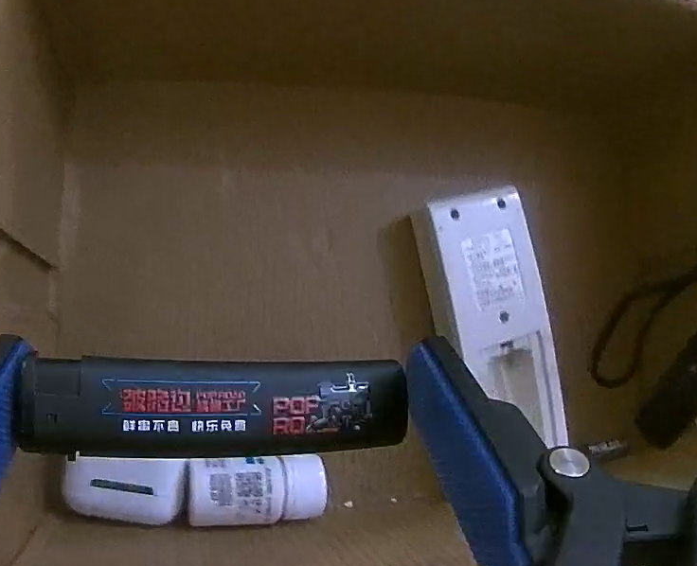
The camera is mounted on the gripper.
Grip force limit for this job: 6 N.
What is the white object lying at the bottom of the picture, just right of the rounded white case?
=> It is a small white bottle with a printed label.
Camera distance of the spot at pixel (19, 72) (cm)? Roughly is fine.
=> 13 centimeters.
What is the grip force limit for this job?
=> The grip force limit is 6 N.
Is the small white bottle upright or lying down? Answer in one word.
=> Lying
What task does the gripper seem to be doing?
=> Picking items from a cardboard box
